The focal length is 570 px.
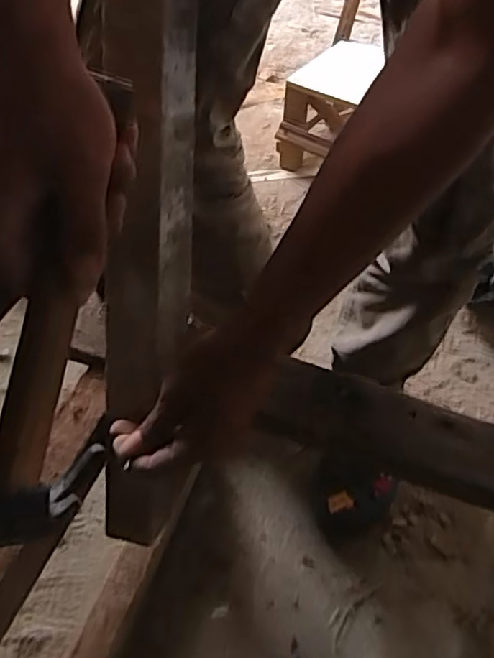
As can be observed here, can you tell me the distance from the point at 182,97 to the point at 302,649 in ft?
2.074

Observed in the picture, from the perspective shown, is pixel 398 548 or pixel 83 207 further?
pixel 398 548

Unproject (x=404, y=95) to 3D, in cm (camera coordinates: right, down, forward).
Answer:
(7.6, -11.4, 25.2)

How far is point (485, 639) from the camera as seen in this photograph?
0.747 m

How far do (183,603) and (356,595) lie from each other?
20.4 cm

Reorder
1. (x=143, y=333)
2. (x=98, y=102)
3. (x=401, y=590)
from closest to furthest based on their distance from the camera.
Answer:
(x=98, y=102)
(x=143, y=333)
(x=401, y=590)

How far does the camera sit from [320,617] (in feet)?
2.521

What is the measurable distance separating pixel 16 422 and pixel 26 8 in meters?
0.211

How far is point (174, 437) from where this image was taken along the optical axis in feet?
1.525

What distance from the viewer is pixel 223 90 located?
490mm

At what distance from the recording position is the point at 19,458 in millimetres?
348

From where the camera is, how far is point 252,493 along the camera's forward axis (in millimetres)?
857

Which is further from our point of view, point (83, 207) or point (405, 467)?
point (405, 467)

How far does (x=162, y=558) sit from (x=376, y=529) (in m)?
0.268

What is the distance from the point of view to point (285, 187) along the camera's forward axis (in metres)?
1.234

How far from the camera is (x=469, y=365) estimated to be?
37.16 inches

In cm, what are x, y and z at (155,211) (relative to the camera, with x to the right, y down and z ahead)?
(-6.4, -8.9, 42.1)

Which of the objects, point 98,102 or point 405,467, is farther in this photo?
point 405,467

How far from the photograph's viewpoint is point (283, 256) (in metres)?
0.364

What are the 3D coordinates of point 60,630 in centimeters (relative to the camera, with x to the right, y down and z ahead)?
(-19.2, 31.0, 78.7)

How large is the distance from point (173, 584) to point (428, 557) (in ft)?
1.036

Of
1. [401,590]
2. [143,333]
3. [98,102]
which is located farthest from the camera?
[401,590]

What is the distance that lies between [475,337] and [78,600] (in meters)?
0.662
